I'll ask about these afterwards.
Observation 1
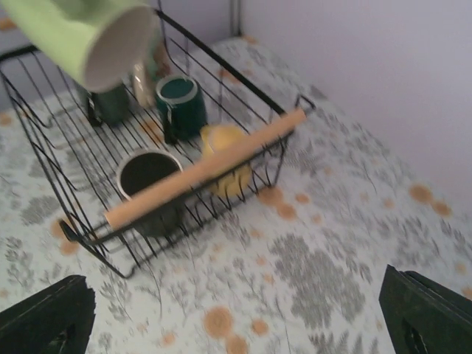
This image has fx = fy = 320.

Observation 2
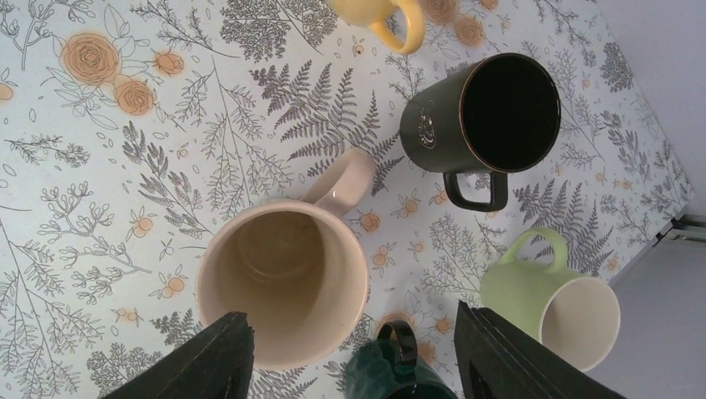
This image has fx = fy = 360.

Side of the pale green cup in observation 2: right.
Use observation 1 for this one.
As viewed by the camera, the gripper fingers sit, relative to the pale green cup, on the right.
